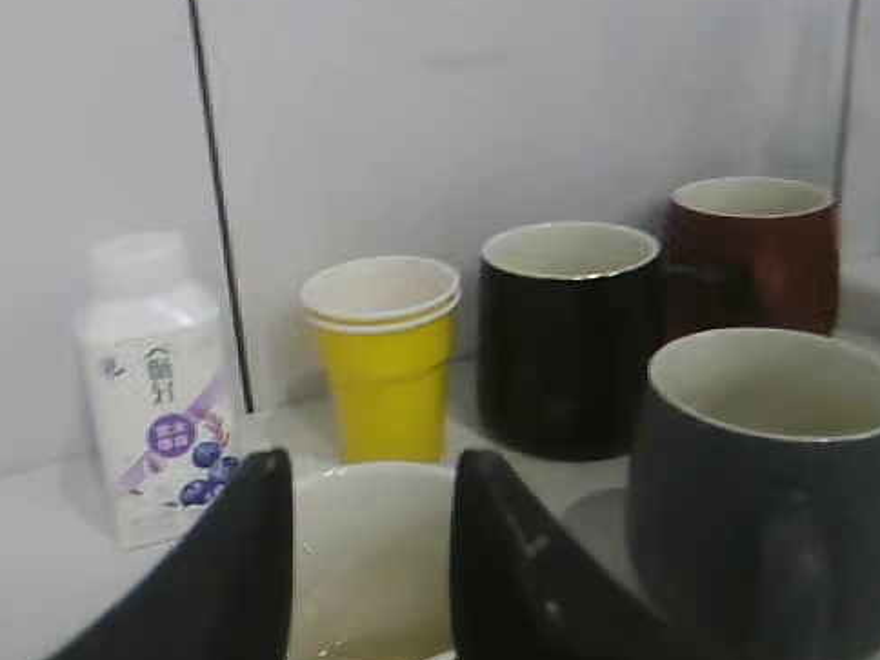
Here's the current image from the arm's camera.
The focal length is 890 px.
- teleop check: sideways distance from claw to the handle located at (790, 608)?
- Looks like 11.7 cm to the right.
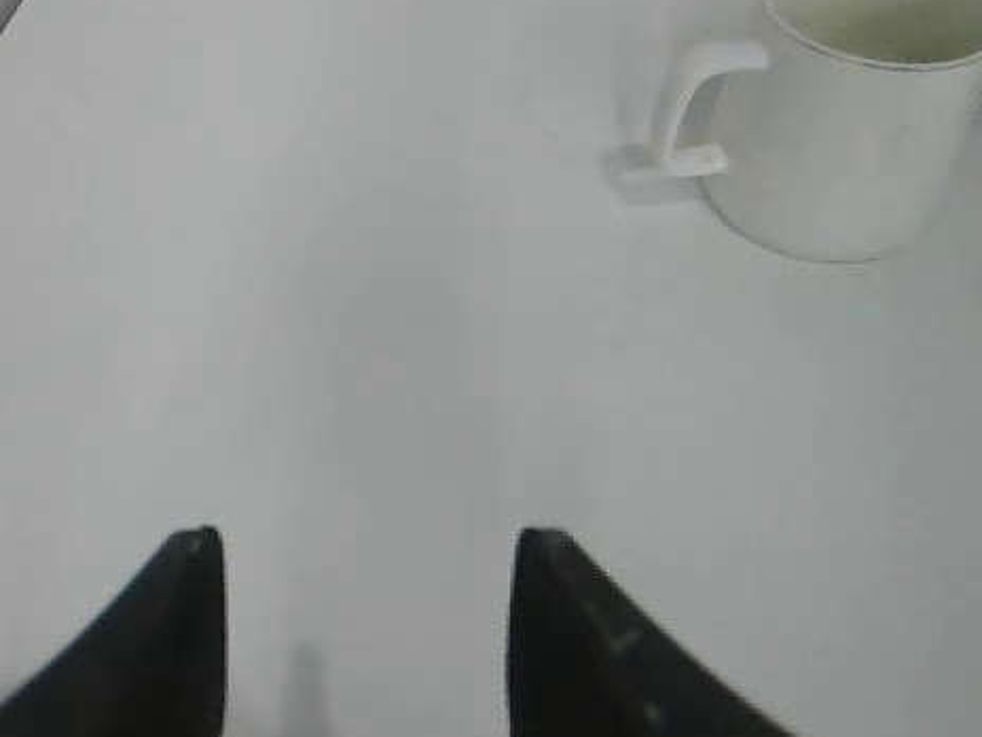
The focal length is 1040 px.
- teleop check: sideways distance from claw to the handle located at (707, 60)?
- Looks like 13.0 cm to the right.
